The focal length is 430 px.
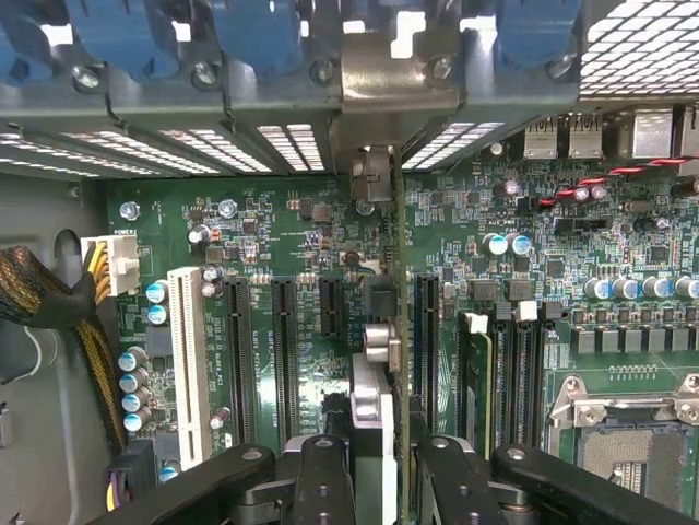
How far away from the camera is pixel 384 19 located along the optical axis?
7.0 cm

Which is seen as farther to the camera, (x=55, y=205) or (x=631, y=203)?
(x=631, y=203)

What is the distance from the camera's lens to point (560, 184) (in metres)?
0.185

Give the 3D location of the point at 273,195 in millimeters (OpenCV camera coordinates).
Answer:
(-32, -31, 184)

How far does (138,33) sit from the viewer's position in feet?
0.202

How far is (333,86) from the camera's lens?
0.076 meters

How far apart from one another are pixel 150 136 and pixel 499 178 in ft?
0.464

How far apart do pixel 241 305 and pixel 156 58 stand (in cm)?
13.0

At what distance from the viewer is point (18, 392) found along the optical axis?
14.1 cm

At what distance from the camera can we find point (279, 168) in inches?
6.33

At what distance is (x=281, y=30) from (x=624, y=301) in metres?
0.191

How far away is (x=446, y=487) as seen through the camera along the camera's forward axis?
0.084 m

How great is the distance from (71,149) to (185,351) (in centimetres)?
9.7

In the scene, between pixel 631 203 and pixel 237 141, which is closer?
pixel 237 141

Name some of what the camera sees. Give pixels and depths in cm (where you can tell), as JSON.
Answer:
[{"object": "green board", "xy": [274, 234], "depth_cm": 18.5}, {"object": "gpu", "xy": [401, 362]}]

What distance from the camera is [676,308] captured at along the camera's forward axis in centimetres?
19.1

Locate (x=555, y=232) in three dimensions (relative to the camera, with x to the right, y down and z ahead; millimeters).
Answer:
(90, -15, 186)
